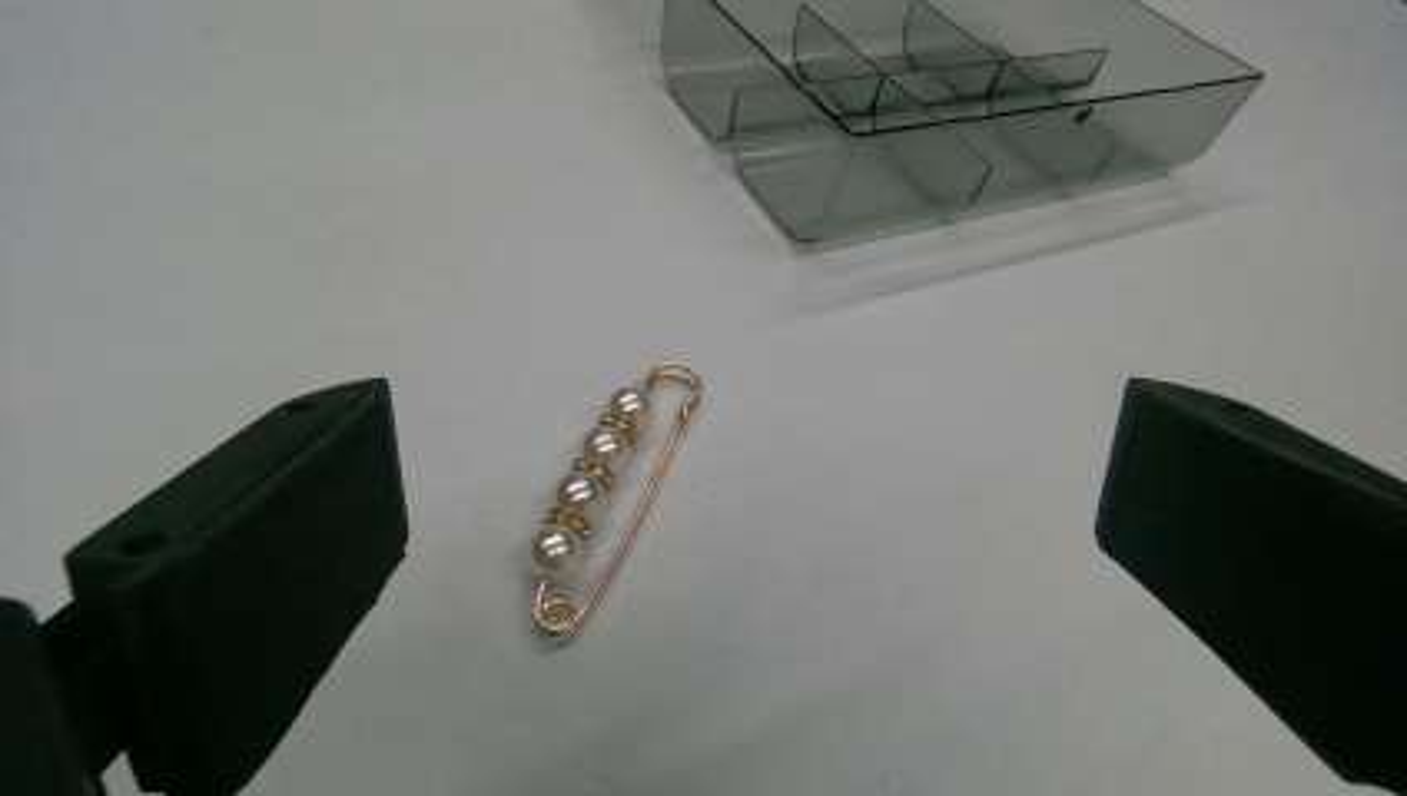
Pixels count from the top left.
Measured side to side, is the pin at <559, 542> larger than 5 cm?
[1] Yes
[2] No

2

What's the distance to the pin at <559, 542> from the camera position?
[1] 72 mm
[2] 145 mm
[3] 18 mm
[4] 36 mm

2

